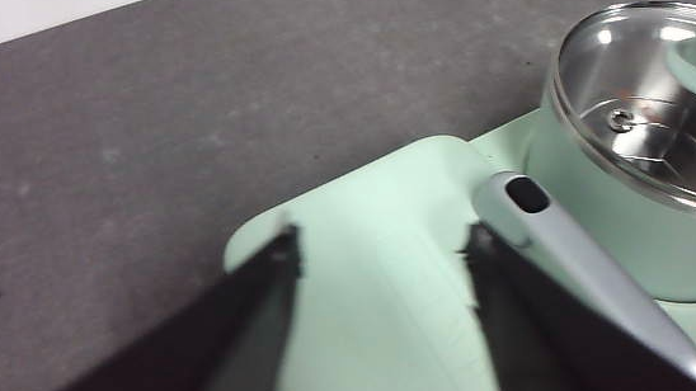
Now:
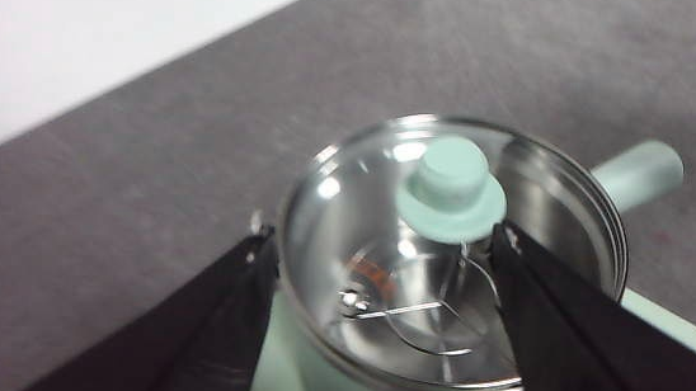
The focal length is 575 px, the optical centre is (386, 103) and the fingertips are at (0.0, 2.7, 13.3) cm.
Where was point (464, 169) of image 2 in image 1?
out of view
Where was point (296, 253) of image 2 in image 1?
[562, 76]
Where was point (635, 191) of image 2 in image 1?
out of view
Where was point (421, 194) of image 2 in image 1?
[690, 57]
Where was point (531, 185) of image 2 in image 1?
out of view
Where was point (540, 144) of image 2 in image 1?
out of view
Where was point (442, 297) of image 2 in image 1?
[662, 157]
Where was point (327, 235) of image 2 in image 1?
[589, 73]
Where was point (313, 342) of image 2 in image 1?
[575, 137]
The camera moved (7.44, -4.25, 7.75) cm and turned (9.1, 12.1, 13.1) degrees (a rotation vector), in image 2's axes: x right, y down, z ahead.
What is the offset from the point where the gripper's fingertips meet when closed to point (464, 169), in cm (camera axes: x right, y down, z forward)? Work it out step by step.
In image 1: out of view, so can't triangulate
Estimated depth: about 24.5 cm
Right of the camera = (x - centre x) * depth / focal length = (464 - 386) * 24.5 / 575 = 3.3 cm
Down from the camera = (y - centre y) * depth / focal length = (169 - 103) * 24.5 / 575 = 2.8 cm
From the fingertips = (right, down, depth) - fingertips = (3.3, 2.8, 24.5) - (0.0, 2.7, 13.3) = (3.3, 0.1, 11.2) cm
Between the fingers? no
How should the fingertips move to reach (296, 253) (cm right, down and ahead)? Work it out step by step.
In image 1: (562, 76)
Lens distortion: small
With the camera's turn undone = (562, 76) rotated by (-9.1, -12.1, -13.1) degrees = (436, 142)
Shift in x = 436 - 296 = 140 px
Pixels from centre = 436 - 386 = 50 px
Depth = (focal length * move right - pixels from centre * move ahead) / shift = (575 * 7.44 - 50 * 7.75) / 140 = (4278 - 387.5) / 140 = 3890.5 / 140 = 27.8 cm
Right of the camera = (x - centre x) * depth / focal length = (296 - 386) * 27.8 / 575 = -4.4 cm
Down from the camera = (y - centre y) * depth / focal length = (253 - 103) * 27.8 / 575 = 7.3 cm
From the fingertips = (right, down, depth) - fingertips = (-4.4, 7.3, 27.8) - (0.0, 2.7, 13.3) = (-4.4, 4.6, 14.5) cm
Between the fingers? no
